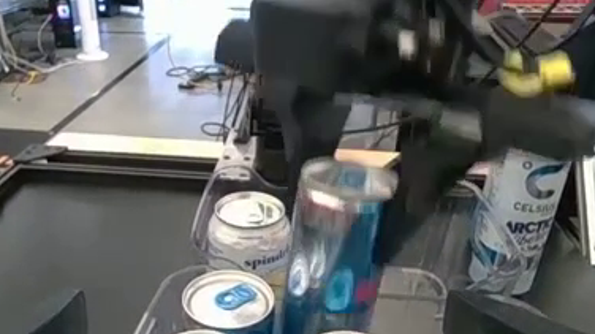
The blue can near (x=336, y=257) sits 6.1 inches from the gripper's fingertips.
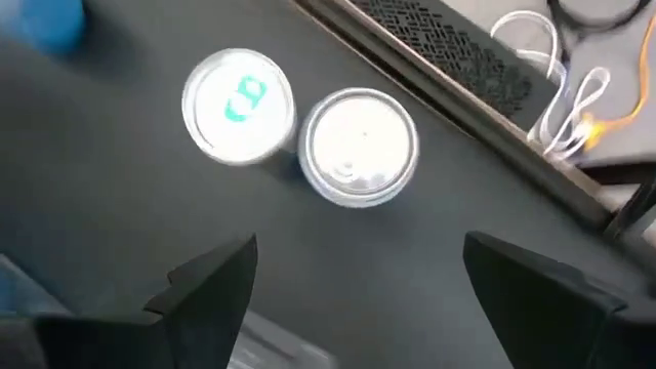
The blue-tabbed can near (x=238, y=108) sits 3.7 inches from the gripper's fingertips.
